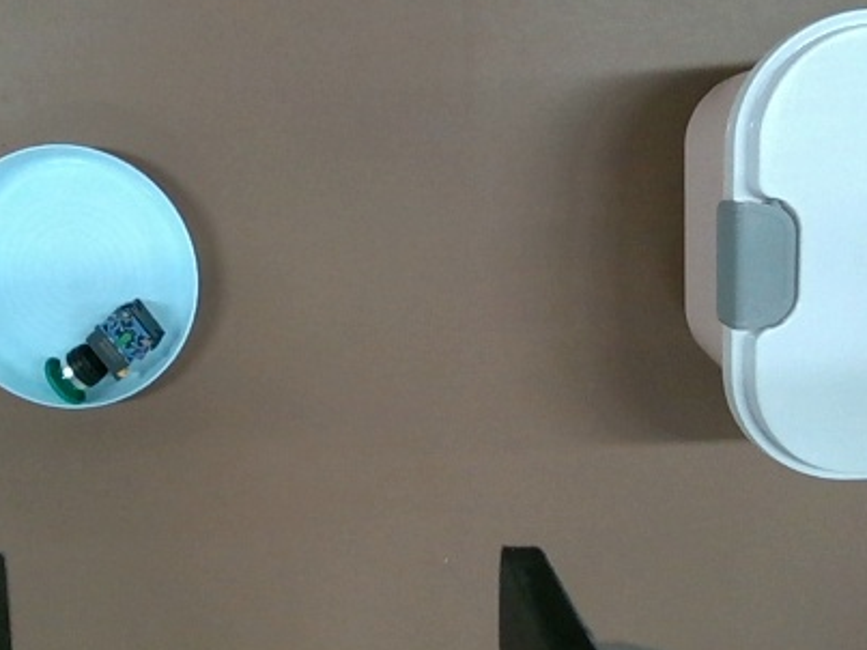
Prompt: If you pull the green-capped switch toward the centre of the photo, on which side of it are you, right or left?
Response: Right

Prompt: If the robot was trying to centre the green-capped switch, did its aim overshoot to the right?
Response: Yes

